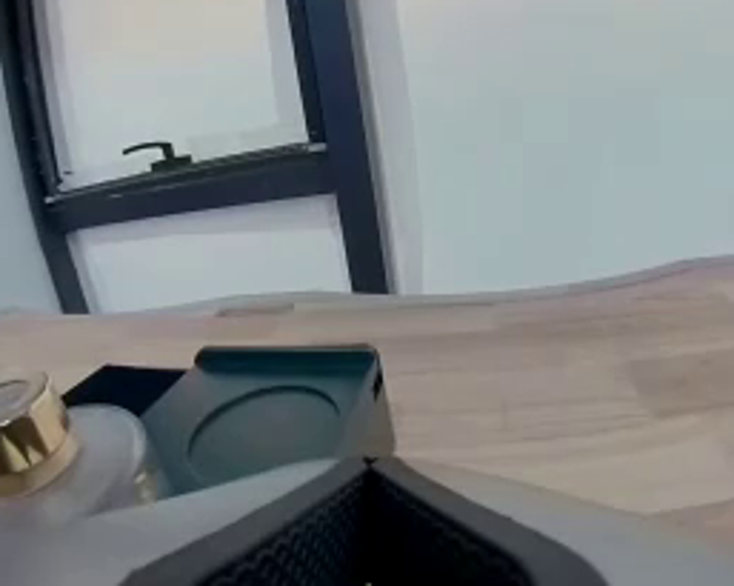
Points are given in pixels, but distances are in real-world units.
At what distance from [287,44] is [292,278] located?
49.4 cm

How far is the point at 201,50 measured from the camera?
0.802 meters

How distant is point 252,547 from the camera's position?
73 mm

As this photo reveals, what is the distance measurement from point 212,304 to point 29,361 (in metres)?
0.270

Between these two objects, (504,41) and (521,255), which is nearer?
(504,41)

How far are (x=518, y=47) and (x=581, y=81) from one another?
5.26 inches

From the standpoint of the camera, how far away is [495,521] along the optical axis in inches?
3.15

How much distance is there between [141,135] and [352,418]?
969 millimetres

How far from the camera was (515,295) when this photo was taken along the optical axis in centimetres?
48.4

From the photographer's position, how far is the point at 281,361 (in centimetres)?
27.4

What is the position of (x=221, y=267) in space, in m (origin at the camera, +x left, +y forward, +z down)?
(0.336, 0.970, -0.056)

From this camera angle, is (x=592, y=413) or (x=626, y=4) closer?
(x=592, y=413)

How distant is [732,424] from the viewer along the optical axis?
0.231 m

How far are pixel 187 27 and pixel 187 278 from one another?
0.577 metres

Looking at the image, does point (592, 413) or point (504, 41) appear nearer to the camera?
point (592, 413)

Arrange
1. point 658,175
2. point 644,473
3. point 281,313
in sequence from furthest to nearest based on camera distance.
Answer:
1. point 658,175
2. point 281,313
3. point 644,473

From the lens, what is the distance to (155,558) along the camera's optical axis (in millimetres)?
68

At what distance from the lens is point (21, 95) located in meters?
0.866

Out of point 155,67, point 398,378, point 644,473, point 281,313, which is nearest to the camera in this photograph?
point 644,473

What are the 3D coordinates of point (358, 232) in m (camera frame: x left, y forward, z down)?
(0.016, 0.800, -0.112)

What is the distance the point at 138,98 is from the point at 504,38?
2.661ft

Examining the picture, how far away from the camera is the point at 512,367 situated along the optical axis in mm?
357

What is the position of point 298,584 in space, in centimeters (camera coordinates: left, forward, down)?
(1.5, 8.4, 6.2)
